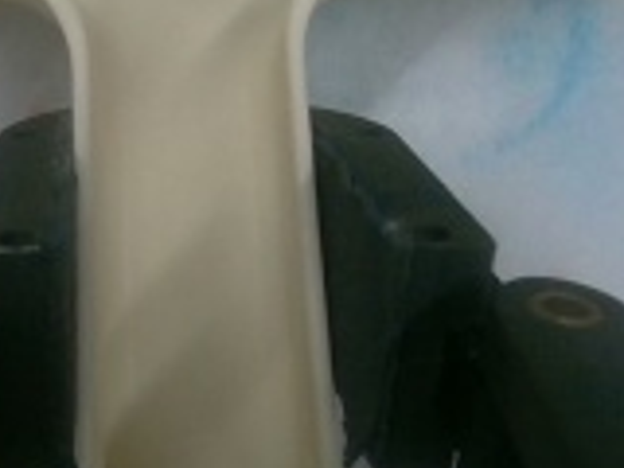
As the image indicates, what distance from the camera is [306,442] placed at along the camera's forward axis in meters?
0.09

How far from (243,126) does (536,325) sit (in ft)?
0.14

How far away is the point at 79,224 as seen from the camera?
0.08m

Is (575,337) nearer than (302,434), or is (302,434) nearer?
(575,337)

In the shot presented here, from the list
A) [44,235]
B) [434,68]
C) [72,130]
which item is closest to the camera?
[44,235]

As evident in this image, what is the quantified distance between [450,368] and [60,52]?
0.07m

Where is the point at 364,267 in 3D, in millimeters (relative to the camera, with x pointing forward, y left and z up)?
(77, -4, -3)

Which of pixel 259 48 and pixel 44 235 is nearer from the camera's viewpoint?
pixel 44 235

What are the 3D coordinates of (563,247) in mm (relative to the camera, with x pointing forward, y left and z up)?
(118, -32, -2)

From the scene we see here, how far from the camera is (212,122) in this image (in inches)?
3.94

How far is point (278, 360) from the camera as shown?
0.10 meters

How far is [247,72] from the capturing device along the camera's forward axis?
0.10 meters

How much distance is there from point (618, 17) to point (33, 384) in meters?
0.09

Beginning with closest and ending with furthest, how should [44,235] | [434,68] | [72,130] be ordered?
[44,235]
[72,130]
[434,68]

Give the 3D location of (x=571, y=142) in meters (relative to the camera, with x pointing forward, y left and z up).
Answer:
(0.120, -0.033, 0.012)

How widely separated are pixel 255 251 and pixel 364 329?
24 mm

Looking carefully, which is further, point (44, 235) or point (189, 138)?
point (189, 138)

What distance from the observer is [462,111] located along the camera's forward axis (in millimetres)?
118

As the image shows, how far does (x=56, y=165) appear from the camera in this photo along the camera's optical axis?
0.255ft

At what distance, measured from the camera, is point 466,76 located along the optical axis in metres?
0.12

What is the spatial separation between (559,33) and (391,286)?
63 mm

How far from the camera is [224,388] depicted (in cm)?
9.7
